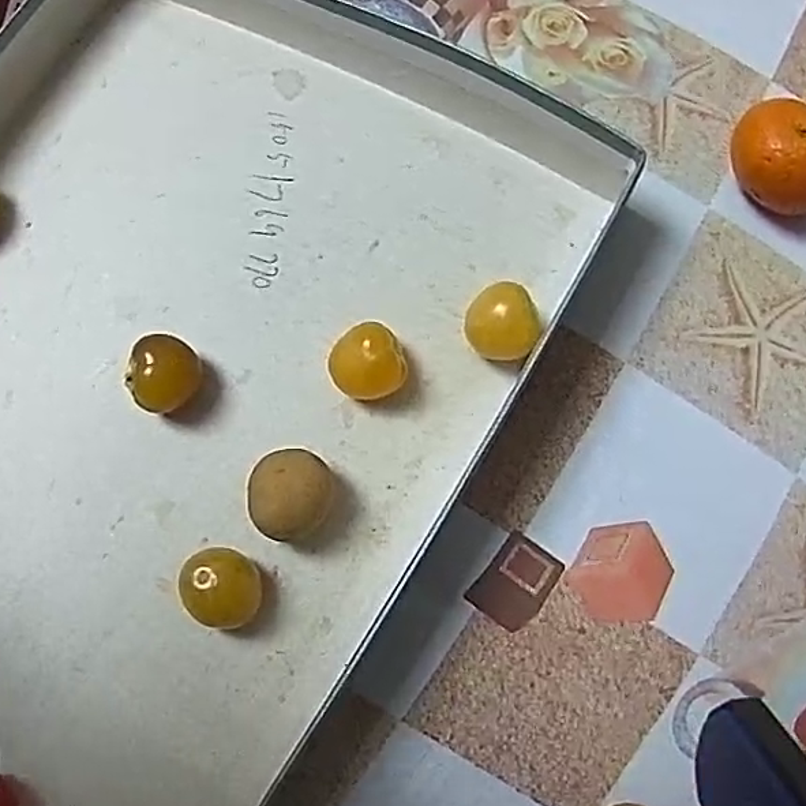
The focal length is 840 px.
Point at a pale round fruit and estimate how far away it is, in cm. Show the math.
Location: (292, 490)
Opposite edges: (290, 448), (290, 540)
Span in the image = 540 - 448 = 92 px
Physical span ≈ 2.5 cm
Distance = focal length × physical span / span in the image = 840 × 2.5 / 92 = 22.8 cm
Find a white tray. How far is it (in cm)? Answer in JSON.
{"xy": [132, 108], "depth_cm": 27.1}
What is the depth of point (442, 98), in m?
0.253
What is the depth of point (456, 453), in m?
0.248
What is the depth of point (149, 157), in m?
0.268
